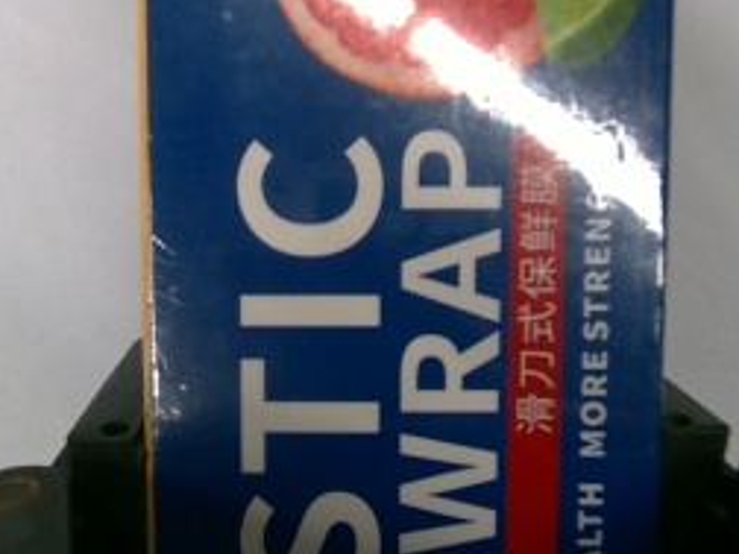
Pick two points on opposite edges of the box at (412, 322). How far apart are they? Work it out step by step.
Actual size ~ 4.8 cm
Endpoints: (148, 322), (661, 322)
Apparent size = 661 - 148 = 513 px
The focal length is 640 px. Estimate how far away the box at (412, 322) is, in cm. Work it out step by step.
Depth = focal length * actual size / apparent size = 640 * 4.8 / 513 = 6.0 cm
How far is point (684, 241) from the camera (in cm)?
12.3
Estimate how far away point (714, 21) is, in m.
0.12
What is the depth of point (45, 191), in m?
0.12
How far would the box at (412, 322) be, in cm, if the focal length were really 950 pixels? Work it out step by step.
Depth = focal length * actual size / apparent size = 950 * 4.8 / 513 = 8.9 cm
